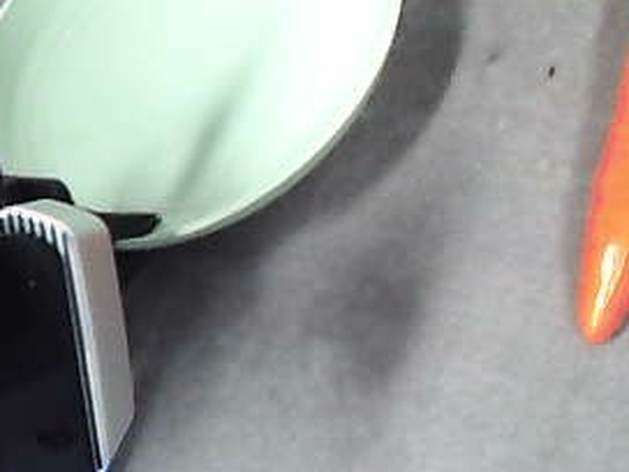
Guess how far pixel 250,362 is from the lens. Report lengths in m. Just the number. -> 0.40
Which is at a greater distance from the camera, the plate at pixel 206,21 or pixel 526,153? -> plate at pixel 206,21
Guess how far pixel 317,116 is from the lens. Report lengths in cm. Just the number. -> 43
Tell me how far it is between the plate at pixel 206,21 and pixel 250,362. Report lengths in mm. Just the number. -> 163
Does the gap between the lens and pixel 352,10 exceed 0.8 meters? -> No
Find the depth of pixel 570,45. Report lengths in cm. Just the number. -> 41
